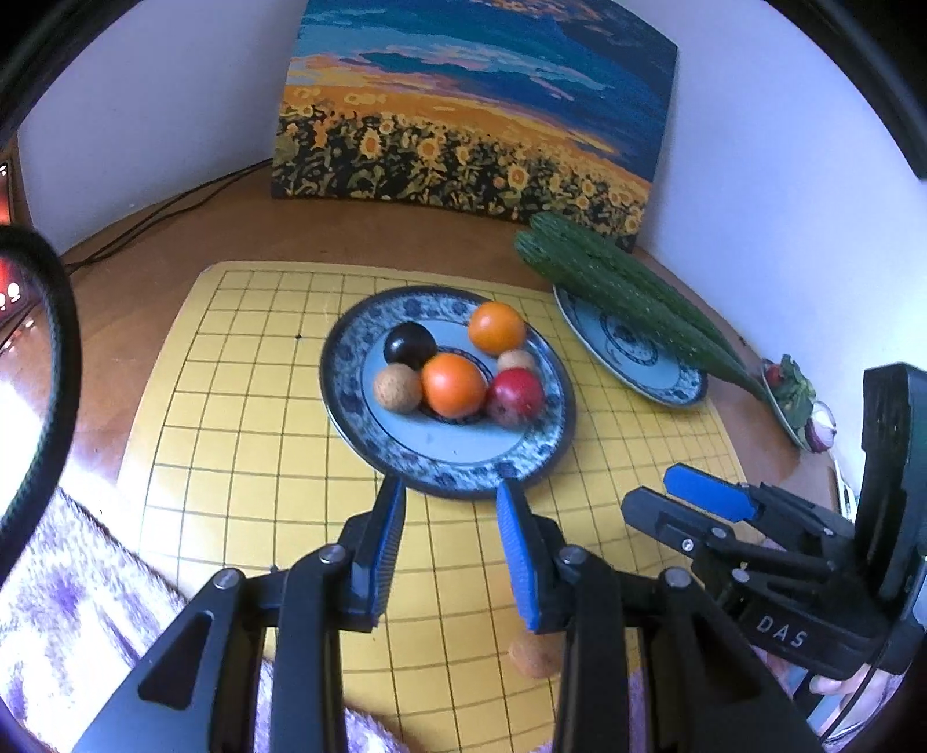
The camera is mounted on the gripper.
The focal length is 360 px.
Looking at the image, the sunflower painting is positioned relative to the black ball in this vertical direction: up.
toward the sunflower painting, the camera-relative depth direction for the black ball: farther
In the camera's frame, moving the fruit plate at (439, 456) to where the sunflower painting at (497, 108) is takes 5.8 cm to the right, 34.8 cm up and 12.2 cm forward.
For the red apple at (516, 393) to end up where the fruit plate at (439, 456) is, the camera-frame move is 3.9 cm to the left, 3.1 cm down and 0.2 cm back.
